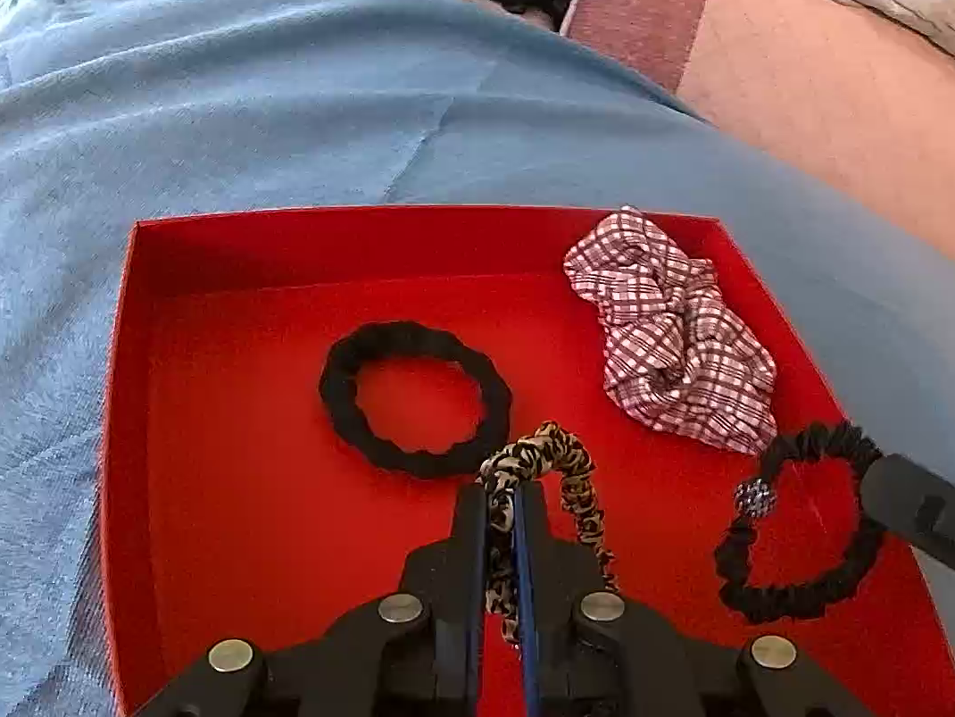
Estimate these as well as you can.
**How long is the red checked scrunchie at pixel (671, 331) in actual size in m?**
0.099

**Of the red checked scrunchie at pixel (671, 331) and the leopard-print scrunchie at pixel (551, 464), which one is farther from the camera?**
red checked scrunchie

**Which of the blue cloth and the red tray is at the front, depth-wise?**
red tray

